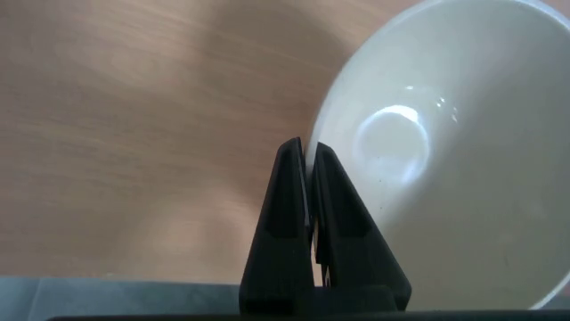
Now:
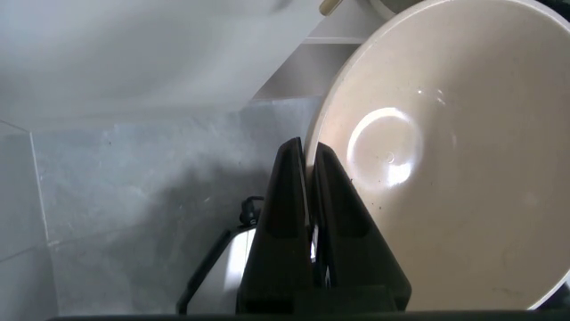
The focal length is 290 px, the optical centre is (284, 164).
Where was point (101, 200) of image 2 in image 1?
[84, 284]
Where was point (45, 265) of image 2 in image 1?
out of view
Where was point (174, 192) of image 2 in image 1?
[147, 291]
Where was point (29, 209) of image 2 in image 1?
[24, 283]
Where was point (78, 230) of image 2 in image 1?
[54, 308]
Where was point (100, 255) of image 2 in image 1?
out of view
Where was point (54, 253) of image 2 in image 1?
out of view
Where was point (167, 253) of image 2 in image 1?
out of view
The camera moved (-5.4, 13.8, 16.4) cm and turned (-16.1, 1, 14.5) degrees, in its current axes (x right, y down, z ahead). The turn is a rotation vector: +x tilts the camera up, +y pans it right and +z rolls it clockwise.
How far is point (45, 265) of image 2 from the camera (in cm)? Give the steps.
In image 1: out of view, so can't triangulate
Estimated depth ≈ 57.8 cm
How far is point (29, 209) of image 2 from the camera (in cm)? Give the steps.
In image 1: (24, 283)
Lens distortion: too large to triangulate
Estimated depth ≈ 55.0 cm
